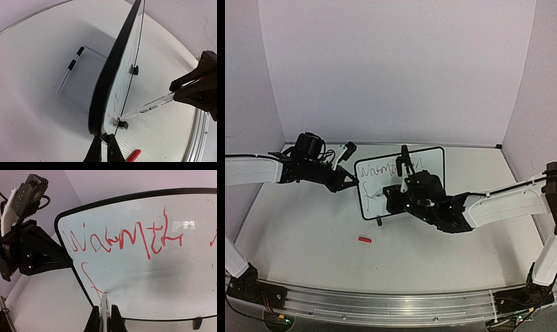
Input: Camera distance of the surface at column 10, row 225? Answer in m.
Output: Approximately 0.12 m.
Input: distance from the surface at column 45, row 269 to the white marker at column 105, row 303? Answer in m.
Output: About 0.11 m apart.
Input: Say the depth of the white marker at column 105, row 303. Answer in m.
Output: About 0.11 m.
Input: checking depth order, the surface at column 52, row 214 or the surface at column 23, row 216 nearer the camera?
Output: The surface at column 23, row 216, I think.
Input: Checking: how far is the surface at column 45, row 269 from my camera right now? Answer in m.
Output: 0.16 m, roughly.
